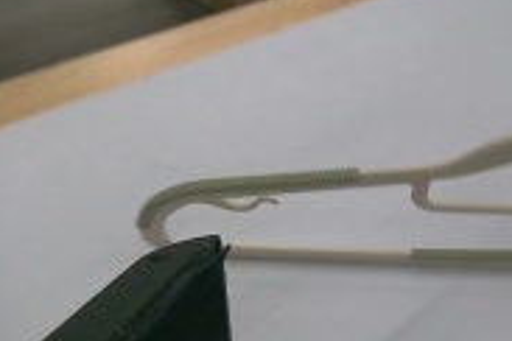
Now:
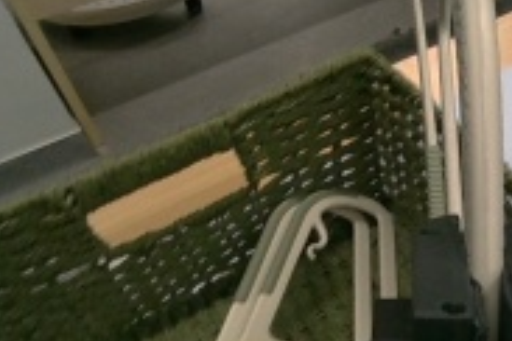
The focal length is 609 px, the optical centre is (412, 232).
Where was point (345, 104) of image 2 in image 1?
out of view
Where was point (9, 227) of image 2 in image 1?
out of view
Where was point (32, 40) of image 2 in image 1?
out of view
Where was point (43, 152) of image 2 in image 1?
out of view
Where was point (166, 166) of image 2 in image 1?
out of view
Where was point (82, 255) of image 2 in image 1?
out of view
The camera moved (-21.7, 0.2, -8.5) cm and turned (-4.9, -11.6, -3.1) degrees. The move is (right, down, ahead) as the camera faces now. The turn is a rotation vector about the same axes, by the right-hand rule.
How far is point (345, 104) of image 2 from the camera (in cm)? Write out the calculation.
In image 1: out of view, so can't triangulate
Estimated depth: about 35.3 cm
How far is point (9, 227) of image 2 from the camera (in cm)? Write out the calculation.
In image 1: out of view, so can't triangulate
Estimated depth: about 27.7 cm
